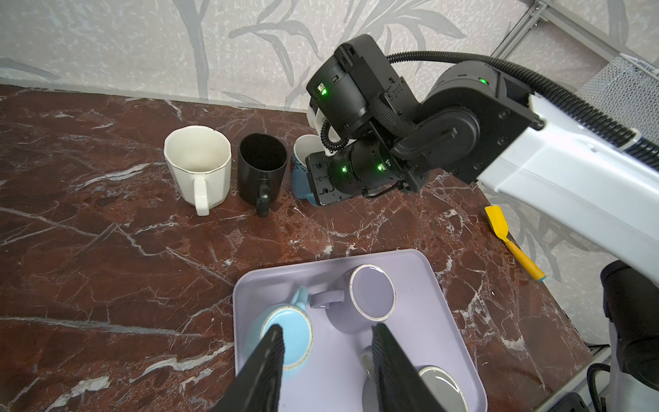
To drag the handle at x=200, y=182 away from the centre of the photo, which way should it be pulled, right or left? Left
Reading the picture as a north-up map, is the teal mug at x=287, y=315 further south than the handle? Yes
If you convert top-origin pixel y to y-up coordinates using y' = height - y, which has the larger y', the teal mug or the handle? The handle
